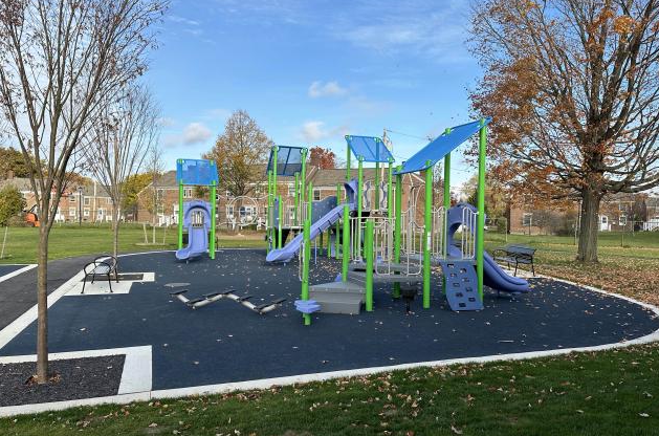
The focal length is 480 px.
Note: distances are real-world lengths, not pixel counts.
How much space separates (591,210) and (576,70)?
5.31m

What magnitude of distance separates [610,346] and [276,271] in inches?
422

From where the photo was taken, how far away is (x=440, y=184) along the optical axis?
4893 cm

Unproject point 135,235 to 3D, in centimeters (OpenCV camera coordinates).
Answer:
(-1513, 135, 3766)

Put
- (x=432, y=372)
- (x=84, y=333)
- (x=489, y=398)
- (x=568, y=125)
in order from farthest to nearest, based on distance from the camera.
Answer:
(x=568, y=125) → (x=84, y=333) → (x=432, y=372) → (x=489, y=398)

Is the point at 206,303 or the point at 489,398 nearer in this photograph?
the point at 489,398

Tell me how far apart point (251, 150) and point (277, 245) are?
25.4 m

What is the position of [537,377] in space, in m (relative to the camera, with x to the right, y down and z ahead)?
(2.42, 1.85, 5.54)

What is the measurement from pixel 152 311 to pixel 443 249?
6315 mm

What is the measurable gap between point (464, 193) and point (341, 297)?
63.7m

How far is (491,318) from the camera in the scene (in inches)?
363

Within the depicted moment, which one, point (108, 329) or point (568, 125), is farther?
point (568, 125)

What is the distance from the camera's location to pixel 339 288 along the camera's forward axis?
9.70 metres

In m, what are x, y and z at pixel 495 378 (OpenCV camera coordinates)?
(1.92, 1.86, 5.53)

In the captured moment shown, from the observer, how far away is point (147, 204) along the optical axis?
37164 millimetres

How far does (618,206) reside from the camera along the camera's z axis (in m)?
59.2

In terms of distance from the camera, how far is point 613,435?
396cm

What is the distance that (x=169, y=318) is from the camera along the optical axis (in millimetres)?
9010

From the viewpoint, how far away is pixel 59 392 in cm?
531

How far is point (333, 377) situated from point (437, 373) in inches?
49.2

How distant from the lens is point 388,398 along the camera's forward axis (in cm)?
488

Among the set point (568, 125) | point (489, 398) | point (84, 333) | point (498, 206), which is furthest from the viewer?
point (498, 206)
